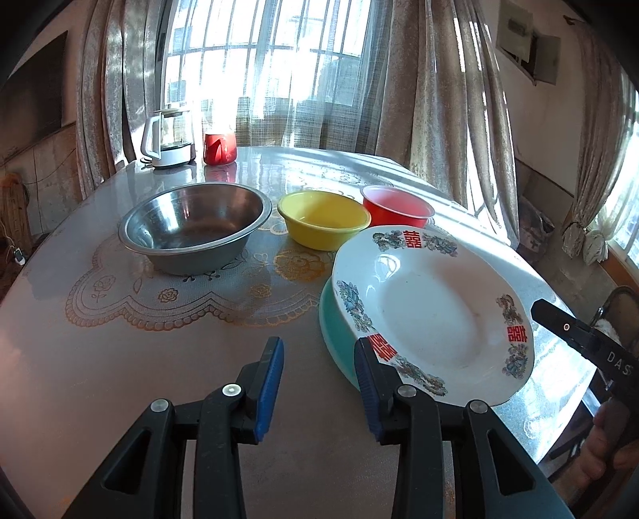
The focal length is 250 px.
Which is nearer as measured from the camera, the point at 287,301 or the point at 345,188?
the point at 287,301

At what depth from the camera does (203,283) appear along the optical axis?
0.748 ft

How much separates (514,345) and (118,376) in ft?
1.095

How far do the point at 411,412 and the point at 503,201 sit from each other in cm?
154.2

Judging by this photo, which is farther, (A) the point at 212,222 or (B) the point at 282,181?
(B) the point at 282,181

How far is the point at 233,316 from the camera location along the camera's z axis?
0.203m

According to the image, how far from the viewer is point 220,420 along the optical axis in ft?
0.206

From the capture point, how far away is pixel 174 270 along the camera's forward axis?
21.4 centimetres

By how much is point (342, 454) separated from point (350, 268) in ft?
0.459

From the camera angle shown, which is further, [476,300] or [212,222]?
[212,222]

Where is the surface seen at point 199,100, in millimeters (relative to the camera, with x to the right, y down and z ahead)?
(-517, -779, 764)

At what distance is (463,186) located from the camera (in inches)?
35.89

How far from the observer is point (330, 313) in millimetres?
199

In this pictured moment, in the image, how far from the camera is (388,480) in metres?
0.114

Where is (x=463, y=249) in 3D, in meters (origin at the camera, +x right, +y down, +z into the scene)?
(0.168, -0.033, 0.246)

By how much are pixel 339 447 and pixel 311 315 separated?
11.7cm

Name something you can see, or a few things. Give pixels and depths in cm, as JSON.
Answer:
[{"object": "table", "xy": [159, 359], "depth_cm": 15.7}]

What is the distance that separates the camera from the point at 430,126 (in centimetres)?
79.0
